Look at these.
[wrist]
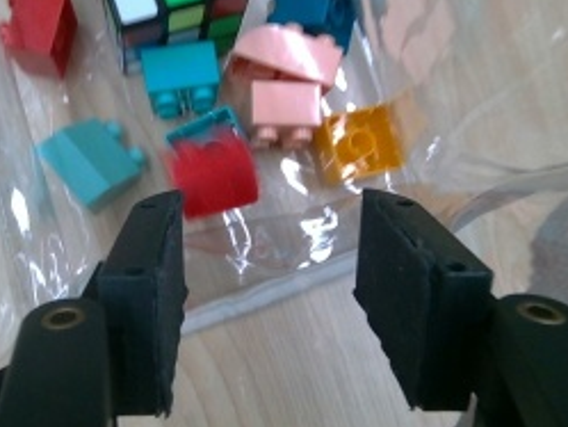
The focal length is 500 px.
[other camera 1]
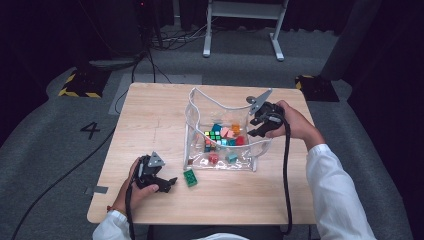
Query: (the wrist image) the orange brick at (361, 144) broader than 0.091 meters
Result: No
